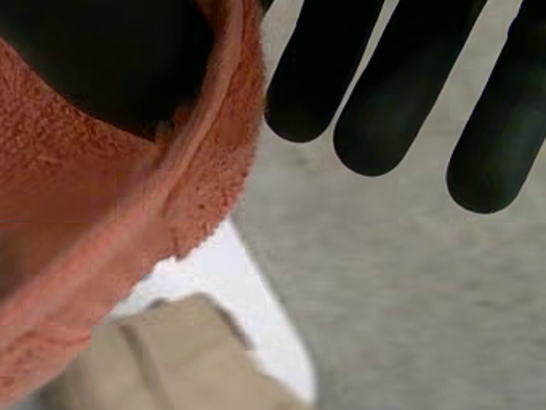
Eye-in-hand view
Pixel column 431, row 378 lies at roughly 72 cm from the camera.
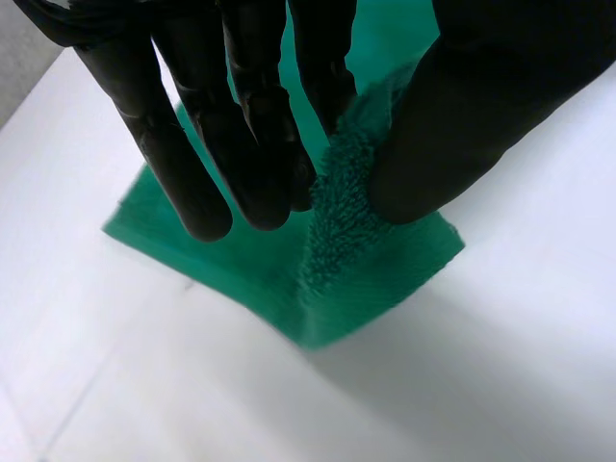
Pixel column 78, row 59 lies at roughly 60 cm from the camera.
